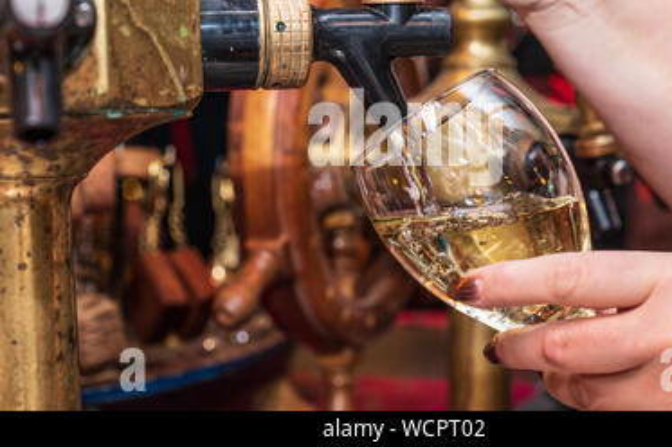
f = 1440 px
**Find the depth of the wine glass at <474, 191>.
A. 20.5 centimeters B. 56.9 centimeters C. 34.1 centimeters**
B.

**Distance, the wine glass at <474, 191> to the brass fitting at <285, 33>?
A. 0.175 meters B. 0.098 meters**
B.

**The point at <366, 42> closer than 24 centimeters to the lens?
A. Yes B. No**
B.

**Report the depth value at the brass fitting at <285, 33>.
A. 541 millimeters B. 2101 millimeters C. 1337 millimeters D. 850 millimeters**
A.

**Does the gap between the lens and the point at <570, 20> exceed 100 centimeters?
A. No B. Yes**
A.

